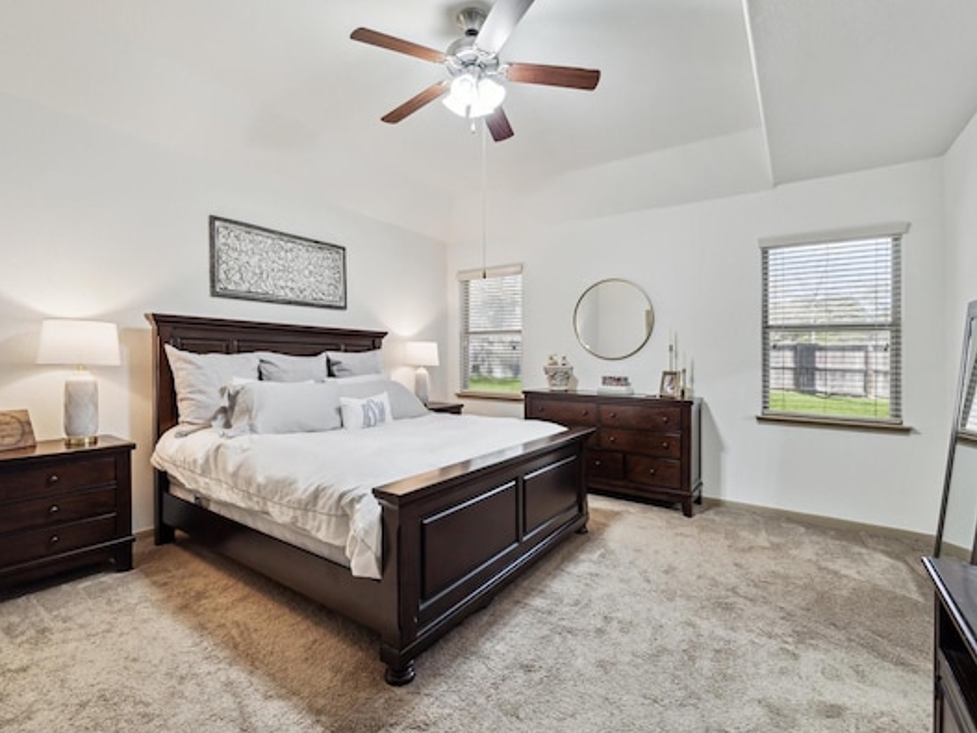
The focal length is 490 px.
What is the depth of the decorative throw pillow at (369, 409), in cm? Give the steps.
Edges: (340, 414), (392, 409)
Real size ≈ 35.3 cm
Size in the image = √((392 - 340)² + (414 - 409)²) = 52 px
Distance = focal length · real size / size in the image = 490 · 35.3 / 52 = 332.6 cm
